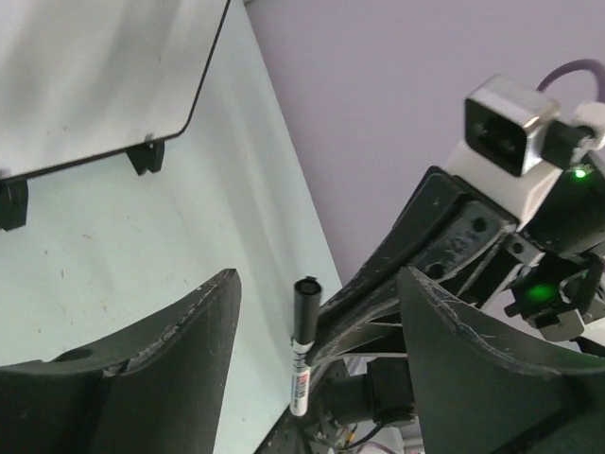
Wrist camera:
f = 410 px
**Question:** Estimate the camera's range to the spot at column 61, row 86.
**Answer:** 9.9 inches.

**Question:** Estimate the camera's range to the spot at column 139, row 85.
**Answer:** 12.9 inches.

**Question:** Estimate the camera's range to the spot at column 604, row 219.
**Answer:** 9.4 inches.

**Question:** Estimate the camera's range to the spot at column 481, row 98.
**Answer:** 8.0 inches.

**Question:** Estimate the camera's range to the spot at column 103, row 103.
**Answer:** 11.7 inches.

